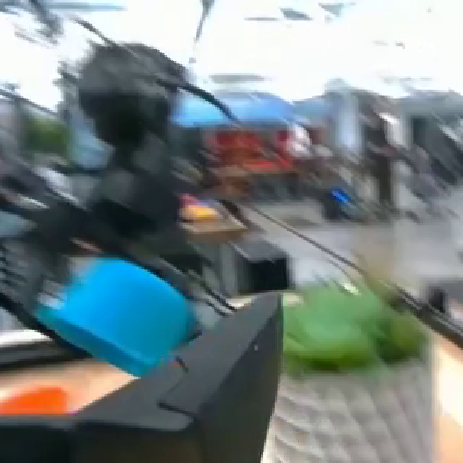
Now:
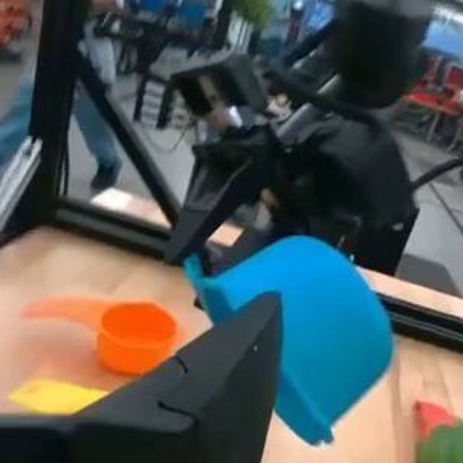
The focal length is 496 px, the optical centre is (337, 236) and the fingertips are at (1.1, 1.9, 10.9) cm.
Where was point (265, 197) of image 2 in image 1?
[83, 246]
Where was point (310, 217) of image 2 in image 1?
[127, 248]
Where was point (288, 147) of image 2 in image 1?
[88, 209]
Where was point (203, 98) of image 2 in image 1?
[1, 198]
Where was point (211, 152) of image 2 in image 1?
[26, 231]
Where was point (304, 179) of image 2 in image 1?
[107, 223]
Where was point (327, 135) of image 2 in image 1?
[104, 187]
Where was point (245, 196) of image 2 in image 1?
[60, 247]
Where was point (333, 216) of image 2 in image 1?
[143, 241]
